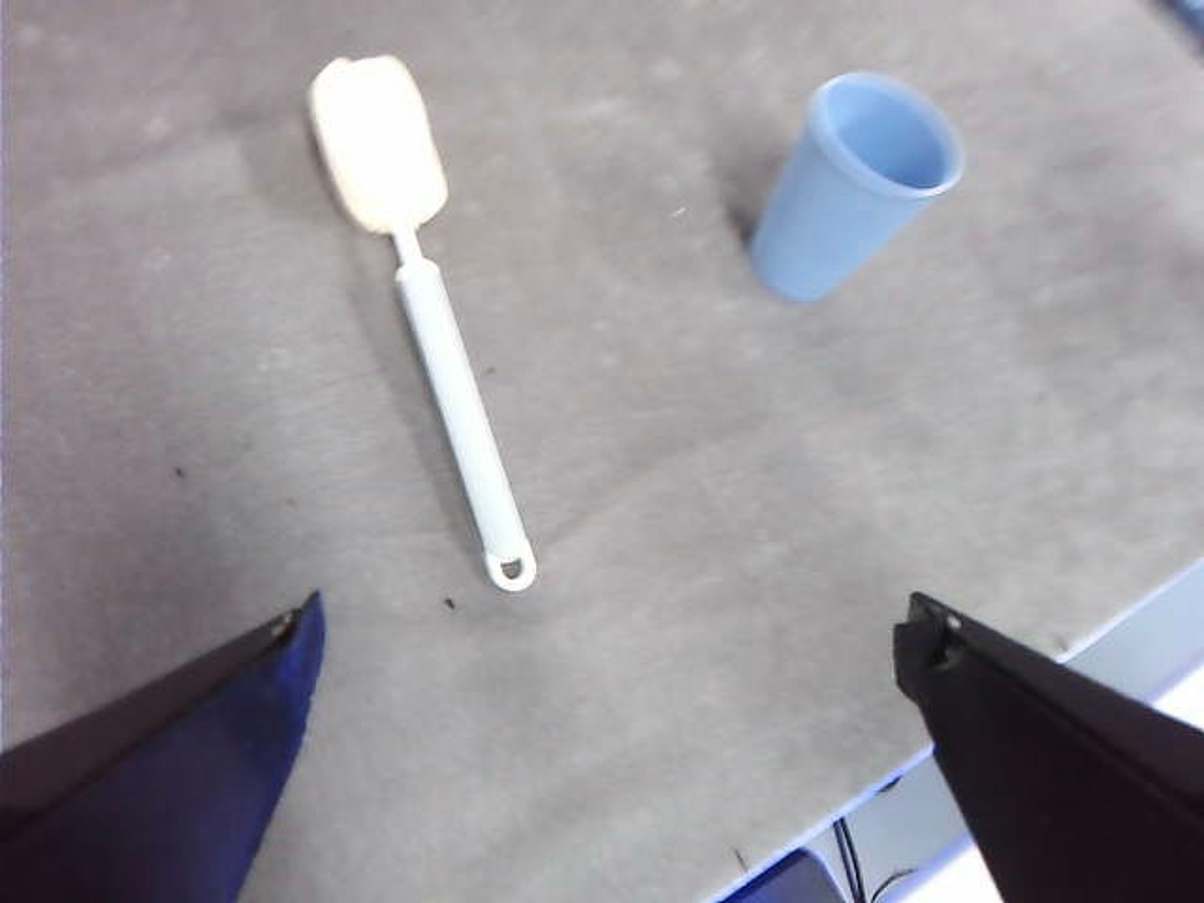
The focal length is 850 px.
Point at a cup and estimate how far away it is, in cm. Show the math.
Pixel: (824, 215)
Opposite edges: (801, 137), (887, 238)
Apparent size = sqrt((887 - 801)**2 + (238 - 137)**2) = 133 px
Actual size ~ 6.9 cm
Depth = focal length * actual size / apparent size = 850 * 6.9 / 133 = 44.1 cm
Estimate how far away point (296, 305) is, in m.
0.406
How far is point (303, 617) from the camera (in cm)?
12.3
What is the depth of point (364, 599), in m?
0.352
